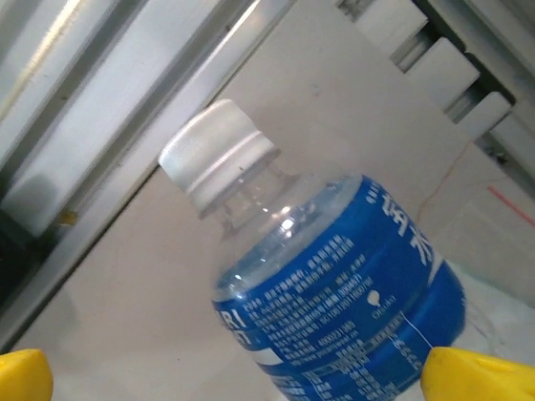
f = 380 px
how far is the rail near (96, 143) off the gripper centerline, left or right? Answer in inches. Close to 2.2 in to the left.
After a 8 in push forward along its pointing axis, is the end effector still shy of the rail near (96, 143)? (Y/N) N
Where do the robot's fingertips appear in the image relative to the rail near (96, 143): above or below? The robot's fingertips appear below the rail near (96, 143) in the image.
